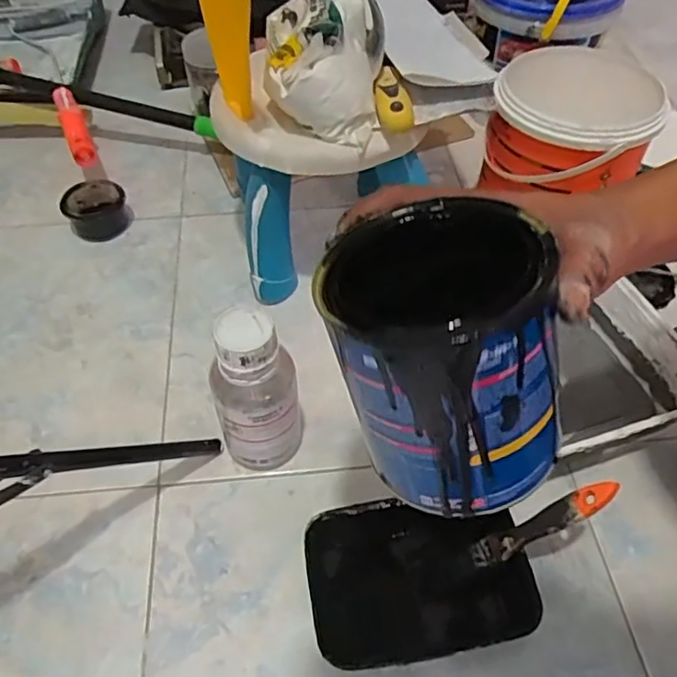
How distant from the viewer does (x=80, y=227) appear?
75.8 centimetres

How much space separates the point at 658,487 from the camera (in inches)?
22.54

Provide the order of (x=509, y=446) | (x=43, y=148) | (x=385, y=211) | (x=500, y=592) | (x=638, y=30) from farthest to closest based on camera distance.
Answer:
1. (x=638, y=30)
2. (x=43, y=148)
3. (x=500, y=592)
4. (x=385, y=211)
5. (x=509, y=446)

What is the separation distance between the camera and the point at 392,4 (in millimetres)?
742

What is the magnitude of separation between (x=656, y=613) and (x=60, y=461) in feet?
1.608

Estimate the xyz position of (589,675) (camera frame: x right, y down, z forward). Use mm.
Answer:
(196, 264, 477)

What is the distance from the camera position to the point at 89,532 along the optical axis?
54.0cm

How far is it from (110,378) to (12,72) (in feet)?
1.754

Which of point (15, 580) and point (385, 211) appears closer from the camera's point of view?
point (385, 211)

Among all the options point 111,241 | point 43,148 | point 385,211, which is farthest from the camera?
point 43,148

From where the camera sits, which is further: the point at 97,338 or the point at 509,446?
the point at 97,338

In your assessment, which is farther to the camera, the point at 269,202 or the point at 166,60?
the point at 166,60

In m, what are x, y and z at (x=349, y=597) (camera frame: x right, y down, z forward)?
(0.009, 0.201, 0.470)

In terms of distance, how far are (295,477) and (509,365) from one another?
36.5cm

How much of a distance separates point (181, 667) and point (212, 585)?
0.064 m

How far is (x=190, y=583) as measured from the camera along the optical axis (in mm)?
516

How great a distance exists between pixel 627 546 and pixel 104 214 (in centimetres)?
68.6

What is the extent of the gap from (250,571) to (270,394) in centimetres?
15.8

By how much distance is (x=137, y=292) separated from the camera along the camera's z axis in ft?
2.377

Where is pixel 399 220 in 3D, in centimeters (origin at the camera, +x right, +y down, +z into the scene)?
(3.2, -6.1, 31.4)

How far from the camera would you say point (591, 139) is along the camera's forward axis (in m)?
0.617

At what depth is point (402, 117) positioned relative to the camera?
1.827 ft

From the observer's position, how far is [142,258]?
29.98 inches
